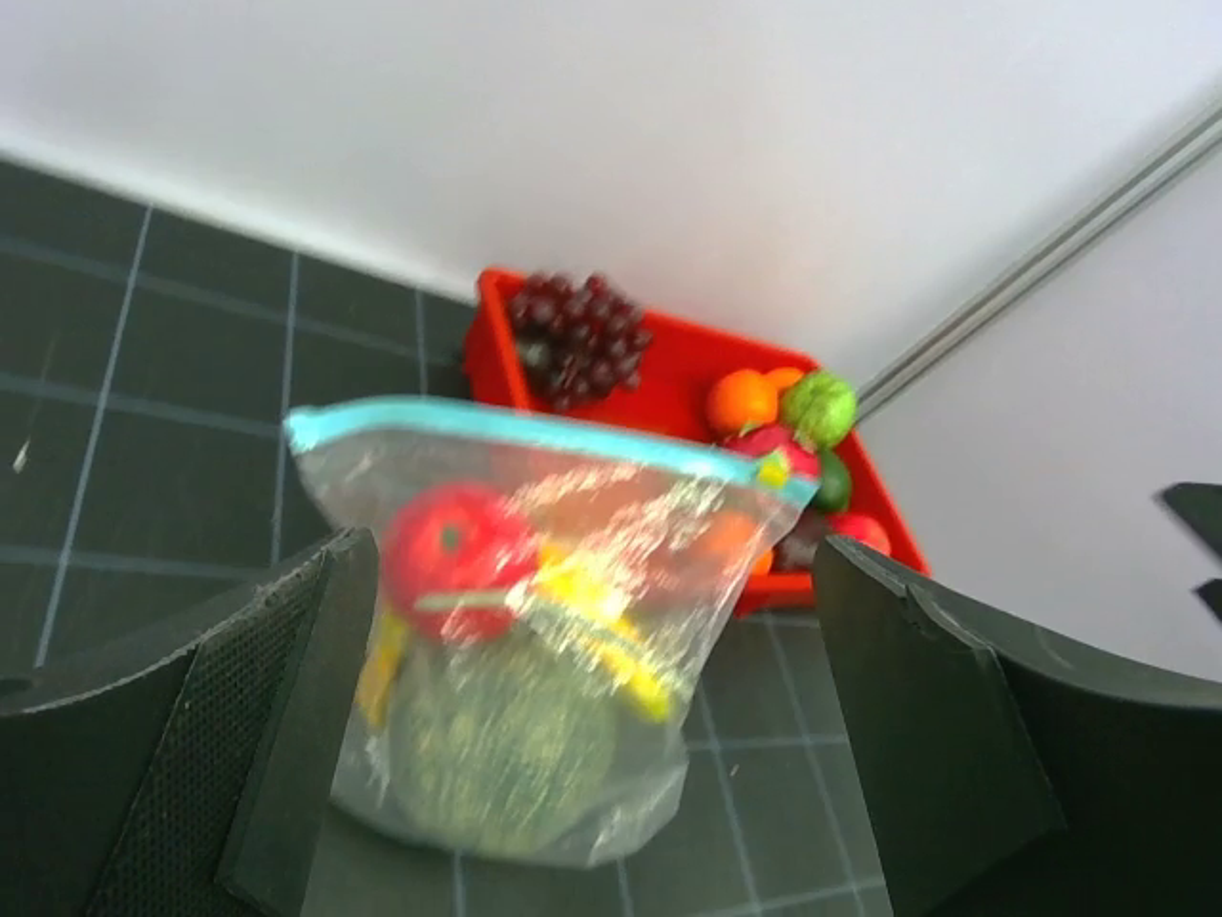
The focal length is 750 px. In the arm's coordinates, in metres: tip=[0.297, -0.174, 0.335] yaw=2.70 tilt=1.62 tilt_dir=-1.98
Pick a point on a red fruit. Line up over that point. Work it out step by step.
Red fruit: pixel (455, 539)
Spot straight below the gripper: (227, 903)
Error right in the image ≈ 0.028 m
Error up in the image ≈ 0.123 m
Image right, in the arm's axes = (cos(yaw), sin(yaw)) = (cos(2.70), sin(2.70)) = (-0.904, 0.427)
Image up, in the arm's axes = (-sin(yaw), cos(yaw)) = (-0.427, -0.904)
Move = error right × image right + error up × image up = 0.028 × (-0.904, 0.427) + 0.123 × (-0.427, -0.904) = (-0.078, -0.099) m
New position = tip + move = (0.297, -0.174) + (-0.078, -0.099) = (0.219, -0.273) m
Length of the move = √((-0.078)² + (-0.099)²) = 0.126 m
Lined up already (within 0.02 m)? 0.126 ≥ 0.02, so no
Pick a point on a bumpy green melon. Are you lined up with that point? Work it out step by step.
Bumpy green melon: pixel (503, 744)
Spot straight below the gripper: (227, 903)
Error right in the image ≈ 0.083 m
Error up in the image ≈ 0.056 m
Image right, in the arm's axes = (cos(yaw), sin(yaw)) = (cos(2.70), sin(2.70)) = (-0.904, 0.427)
Image up, in the arm's axes = (-sin(yaw), cos(yaw)) = (-0.427, -0.904)
Move = error right × image right + error up × image up = 0.083 × (-0.904, 0.427) + 0.056 × (-0.427, -0.904) = (-0.099, -0.015) m
New position = tip + move = (0.297, -0.174) + (-0.099, -0.015) = (0.198, -0.189) m
Length of the move = √((-0.099)² + (-0.015)²) = 0.100 m
Lined up (within 0.02 m)? 0.100 ≥ 0.02, so no
